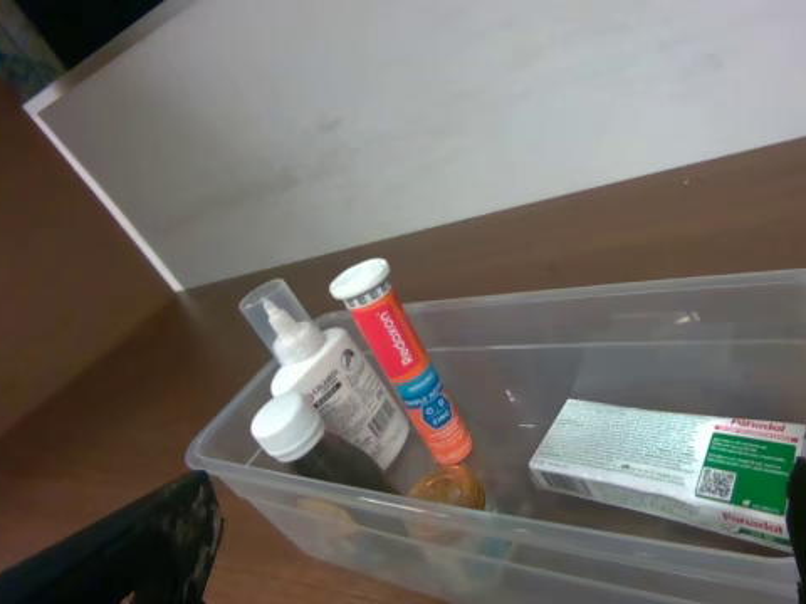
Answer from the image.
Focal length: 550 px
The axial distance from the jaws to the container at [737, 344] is 6.0 inches.
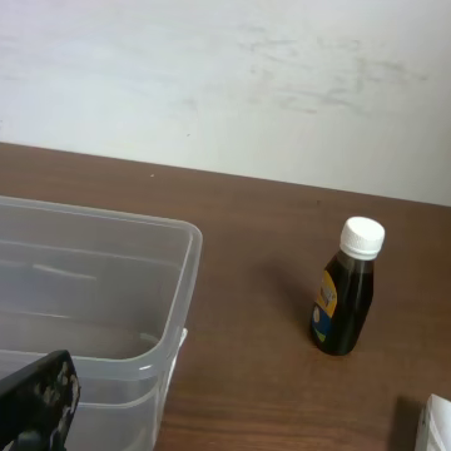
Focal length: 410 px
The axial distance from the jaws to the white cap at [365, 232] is 7.6 inches.
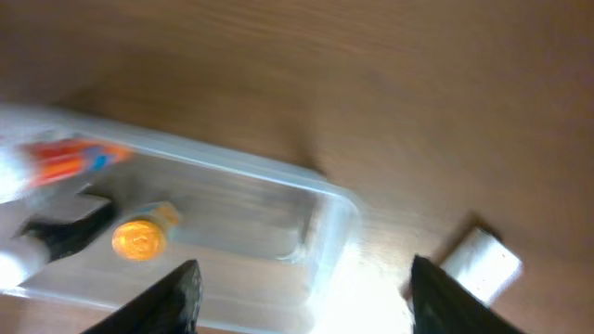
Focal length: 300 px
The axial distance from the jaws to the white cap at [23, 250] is 3.6 inches.
